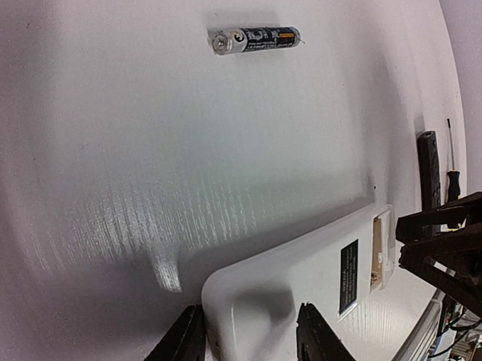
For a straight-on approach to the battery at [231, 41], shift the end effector 7 millimeters to the left and 93 millimeters up.
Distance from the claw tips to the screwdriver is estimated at 355 millimeters.
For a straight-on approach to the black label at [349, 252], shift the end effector 48 millimeters to the right and 2 millimeters up.
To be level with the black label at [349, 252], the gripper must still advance 34 millimeters.
